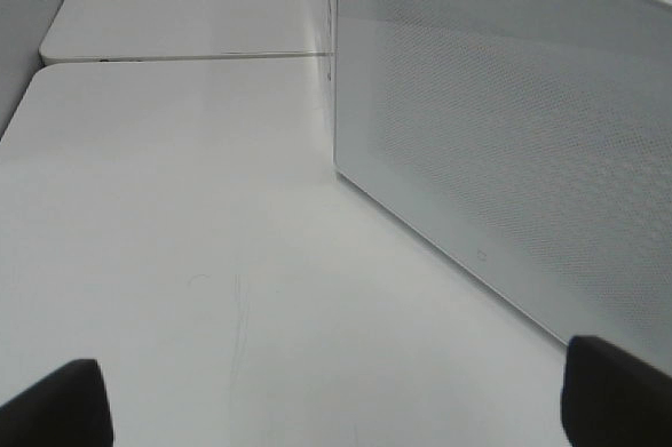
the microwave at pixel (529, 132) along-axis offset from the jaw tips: 9.9 inches
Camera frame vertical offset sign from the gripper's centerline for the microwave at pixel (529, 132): up
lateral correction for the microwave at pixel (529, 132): right
